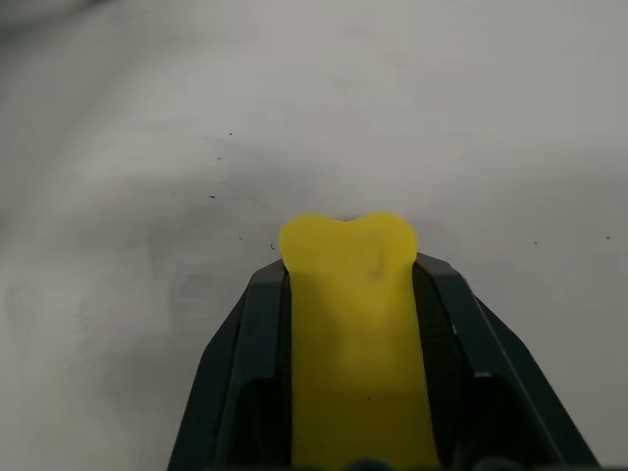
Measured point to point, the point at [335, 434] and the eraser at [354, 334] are 20mm apart.
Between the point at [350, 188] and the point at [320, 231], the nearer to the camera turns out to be the point at [320, 231].
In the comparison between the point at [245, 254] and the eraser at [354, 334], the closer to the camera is the eraser at [354, 334].
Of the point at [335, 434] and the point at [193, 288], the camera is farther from the point at [193, 288].
